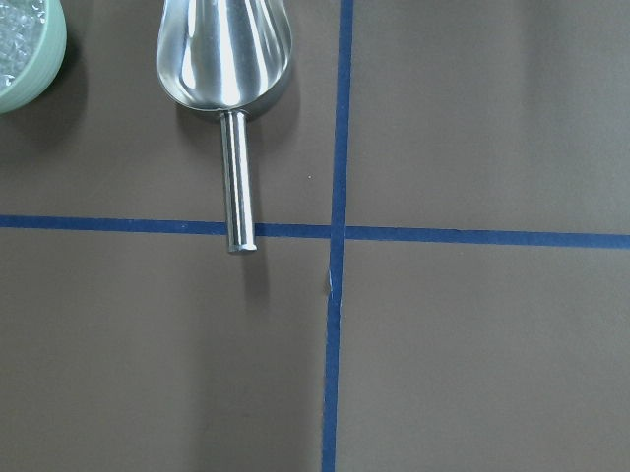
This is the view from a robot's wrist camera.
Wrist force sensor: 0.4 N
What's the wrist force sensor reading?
The wrist force sensor reads 0.4 N.

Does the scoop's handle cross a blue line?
Yes, the handle lies across the horizontal blue line.

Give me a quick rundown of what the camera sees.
A shiny metal scoop lies on a grey-brown surface divided by crossing blue lines, with part of a pale green bowl of clear bits at the top left.

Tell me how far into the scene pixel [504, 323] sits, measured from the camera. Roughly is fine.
It's about 33 centimetres away.

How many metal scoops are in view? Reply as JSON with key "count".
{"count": 1}

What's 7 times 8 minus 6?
7 times 8 minus 6 is 50.

